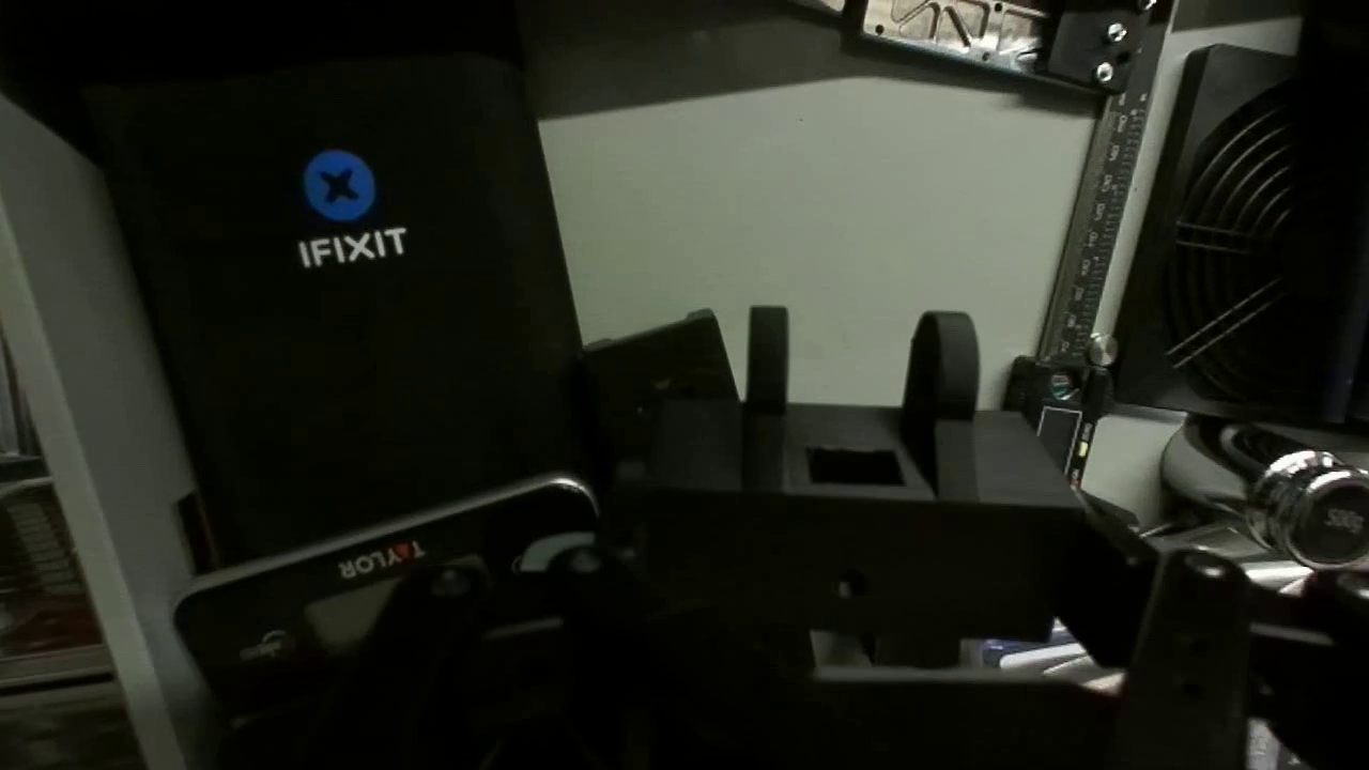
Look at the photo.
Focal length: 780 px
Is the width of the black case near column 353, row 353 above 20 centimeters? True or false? false
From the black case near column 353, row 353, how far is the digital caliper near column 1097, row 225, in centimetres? 26.4 centimeters
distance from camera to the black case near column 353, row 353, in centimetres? 26.0 centimeters
